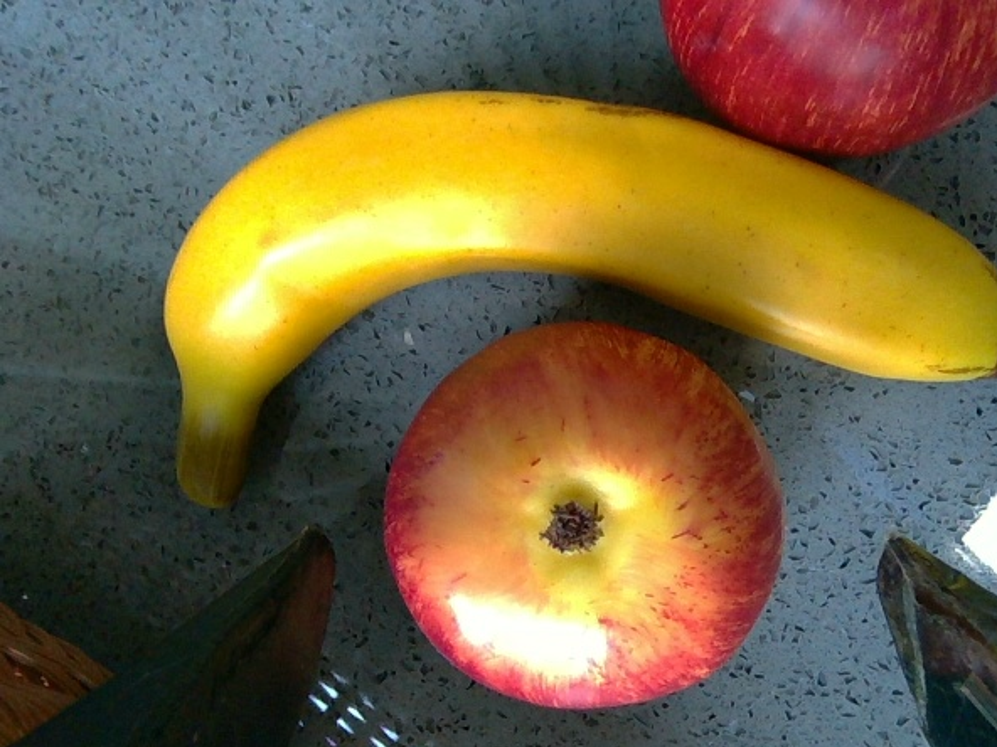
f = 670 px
### If someone named the wrong side of the apple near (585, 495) for the table banana from the camera's view, which side would a correction say: left or right?
[A] right [B] left
[B]

### Should I advise someone starting from the table banana to search to the left in the image for the apple?
[A] no [B] yes
[A]

### If the photo were a map with north at the top, would the apple be south of the table banana?
[A] no [B] yes
[B]

